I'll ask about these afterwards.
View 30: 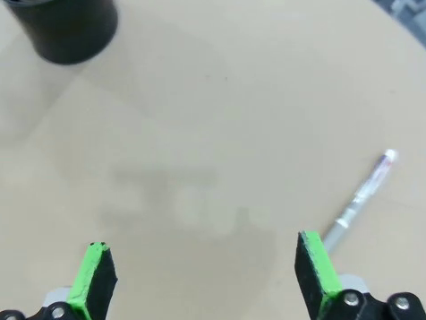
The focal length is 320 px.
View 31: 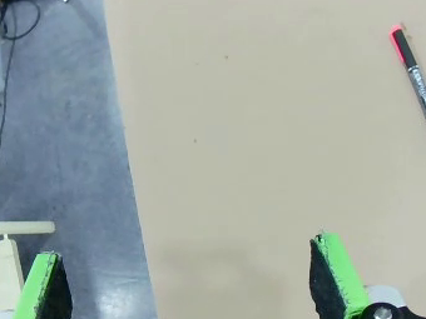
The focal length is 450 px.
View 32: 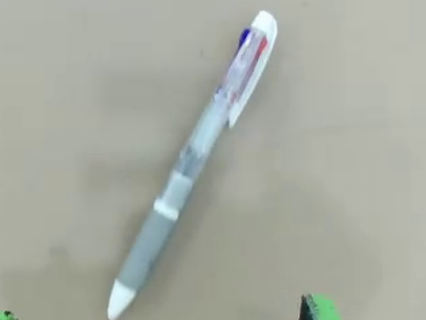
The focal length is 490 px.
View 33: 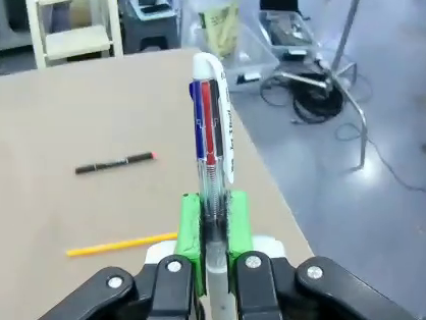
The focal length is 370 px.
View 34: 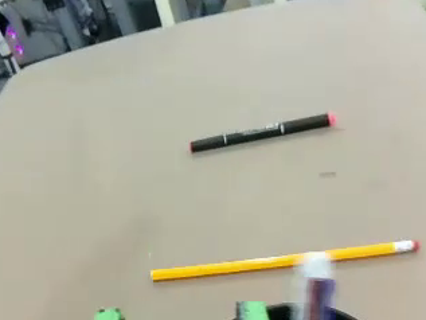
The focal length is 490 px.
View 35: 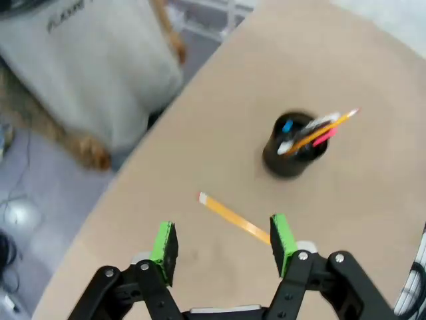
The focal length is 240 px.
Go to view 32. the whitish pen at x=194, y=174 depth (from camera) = 20.0 centimetres
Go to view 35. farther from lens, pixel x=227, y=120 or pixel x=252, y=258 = pixel x=227, y=120
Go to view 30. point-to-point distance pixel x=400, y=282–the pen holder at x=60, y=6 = 38.9 centimetres
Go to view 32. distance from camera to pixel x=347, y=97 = 21.5 centimetres
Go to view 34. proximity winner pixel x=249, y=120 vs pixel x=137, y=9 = pixel x=249, y=120
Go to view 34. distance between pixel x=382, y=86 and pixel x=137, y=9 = 235.8 centimetres
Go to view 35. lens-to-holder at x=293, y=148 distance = 32.4 centimetres
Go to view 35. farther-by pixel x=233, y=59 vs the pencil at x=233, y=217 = 11.1 centimetres
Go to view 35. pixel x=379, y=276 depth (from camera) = 33.3 centimetres
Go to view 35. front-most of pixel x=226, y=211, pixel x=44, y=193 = pixel x=226, y=211
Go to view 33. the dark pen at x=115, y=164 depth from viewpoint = 57.2 centimetres
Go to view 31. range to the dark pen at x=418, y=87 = 41.1 centimetres
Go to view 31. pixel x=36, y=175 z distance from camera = 152.2 centimetres
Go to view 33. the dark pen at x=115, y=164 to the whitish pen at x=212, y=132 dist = 47.3 centimetres
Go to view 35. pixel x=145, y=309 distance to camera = 33.3 centimetres
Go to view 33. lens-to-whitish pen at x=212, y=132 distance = 12.5 centimetres
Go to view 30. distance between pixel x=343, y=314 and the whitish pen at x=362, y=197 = 22.5 centimetres
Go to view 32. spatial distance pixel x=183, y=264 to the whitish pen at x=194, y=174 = 4.0 centimetres
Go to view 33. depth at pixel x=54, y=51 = 158.5 centimetres
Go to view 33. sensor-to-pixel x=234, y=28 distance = 232.2 centimetres
